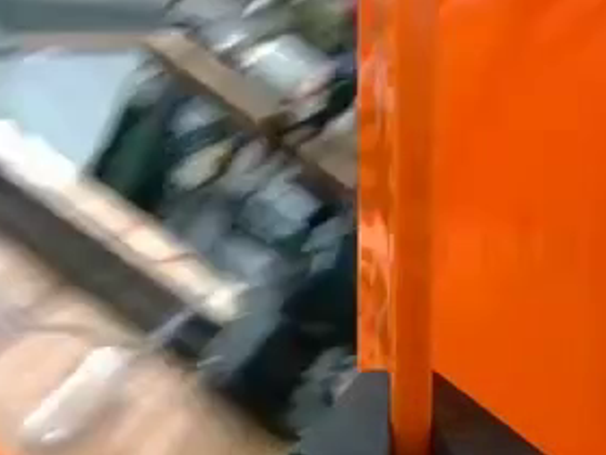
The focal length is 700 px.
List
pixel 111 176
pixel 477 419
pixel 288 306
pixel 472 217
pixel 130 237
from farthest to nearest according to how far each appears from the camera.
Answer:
pixel 111 176
pixel 130 237
pixel 288 306
pixel 472 217
pixel 477 419

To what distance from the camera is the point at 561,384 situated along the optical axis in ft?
0.64

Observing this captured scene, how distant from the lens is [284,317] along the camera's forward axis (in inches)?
23.28

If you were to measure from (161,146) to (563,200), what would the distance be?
1803 millimetres

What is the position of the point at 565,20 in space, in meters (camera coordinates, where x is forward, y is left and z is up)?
(0.197, -0.074, 0.058)

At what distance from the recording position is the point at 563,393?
197 mm

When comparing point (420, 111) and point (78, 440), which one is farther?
point (78, 440)

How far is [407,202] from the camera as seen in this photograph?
0.08 metres

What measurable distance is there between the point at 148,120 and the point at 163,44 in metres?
0.31

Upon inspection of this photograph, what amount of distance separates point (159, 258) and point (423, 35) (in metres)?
0.65

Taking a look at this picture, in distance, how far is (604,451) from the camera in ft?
0.65

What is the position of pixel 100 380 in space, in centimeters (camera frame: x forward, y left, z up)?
(52.8, 15.2, -11.5)

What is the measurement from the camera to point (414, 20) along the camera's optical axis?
0.08m

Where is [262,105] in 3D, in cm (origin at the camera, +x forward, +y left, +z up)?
(164.3, 9.0, 27.8)

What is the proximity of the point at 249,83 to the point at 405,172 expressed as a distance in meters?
1.68

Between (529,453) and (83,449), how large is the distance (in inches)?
17.48

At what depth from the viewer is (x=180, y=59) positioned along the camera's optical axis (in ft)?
5.26

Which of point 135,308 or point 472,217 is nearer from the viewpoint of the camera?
point 472,217

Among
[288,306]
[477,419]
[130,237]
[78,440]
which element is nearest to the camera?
[477,419]

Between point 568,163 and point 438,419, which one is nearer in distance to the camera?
point 438,419

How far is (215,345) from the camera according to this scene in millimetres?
628

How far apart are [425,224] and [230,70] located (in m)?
1.69

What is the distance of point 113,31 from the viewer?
4476 mm
